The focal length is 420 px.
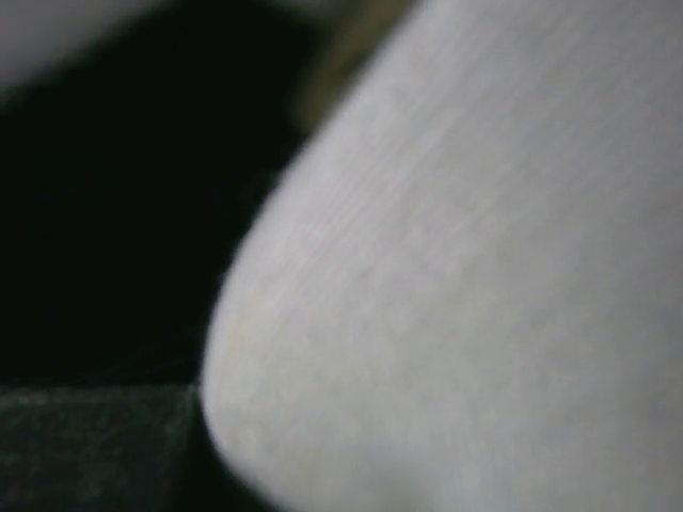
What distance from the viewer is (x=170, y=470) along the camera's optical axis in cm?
3.4

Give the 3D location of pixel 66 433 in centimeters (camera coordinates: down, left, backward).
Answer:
(1.3, 2.1, -3.1)

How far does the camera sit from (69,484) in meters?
0.029

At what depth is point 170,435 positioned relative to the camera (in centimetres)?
3.4

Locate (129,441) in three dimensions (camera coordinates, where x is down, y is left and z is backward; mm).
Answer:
(14, 16, -31)

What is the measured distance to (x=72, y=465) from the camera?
3.0cm

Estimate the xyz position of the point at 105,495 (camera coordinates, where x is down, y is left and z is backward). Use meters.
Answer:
(0.016, 0.017, -0.029)

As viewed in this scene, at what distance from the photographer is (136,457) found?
3.1cm

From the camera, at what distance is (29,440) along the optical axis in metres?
0.031

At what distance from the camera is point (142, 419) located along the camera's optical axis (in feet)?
0.106

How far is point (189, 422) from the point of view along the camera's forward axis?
3.8cm

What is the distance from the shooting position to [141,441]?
31 mm
